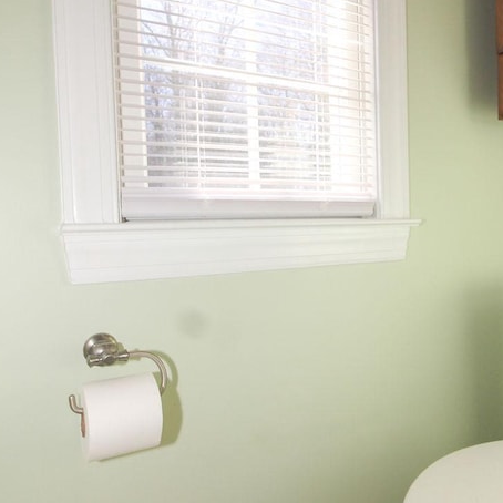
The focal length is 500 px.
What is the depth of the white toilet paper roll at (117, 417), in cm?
86.3
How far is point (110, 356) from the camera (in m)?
0.922
